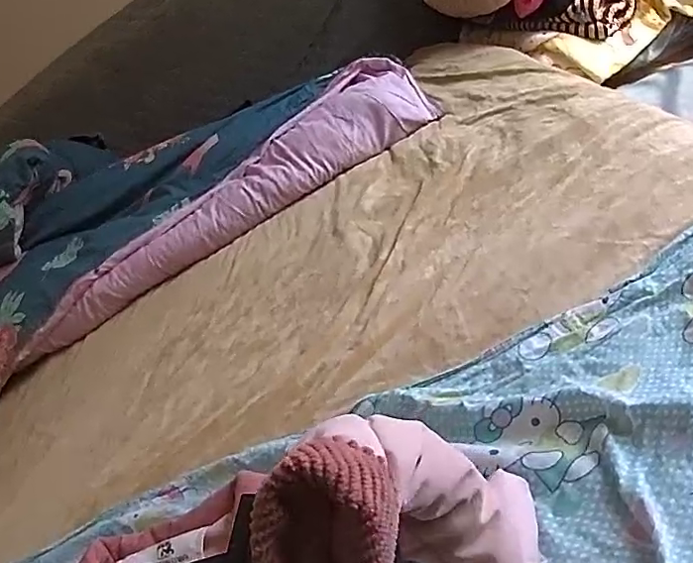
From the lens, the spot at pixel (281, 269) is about 932 millimeters away.
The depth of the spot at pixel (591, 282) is 538 millimeters.
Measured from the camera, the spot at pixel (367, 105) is 1142 millimeters away.
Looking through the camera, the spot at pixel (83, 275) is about 1174 millimeters away.
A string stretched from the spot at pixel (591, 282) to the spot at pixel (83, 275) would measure 996 millimeters.
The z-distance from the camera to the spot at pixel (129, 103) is 1796 millimeters.
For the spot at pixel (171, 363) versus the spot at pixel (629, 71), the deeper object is the spot at pixel (629, 71).
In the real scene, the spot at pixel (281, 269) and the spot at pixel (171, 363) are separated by 219 millimeters, point to point.
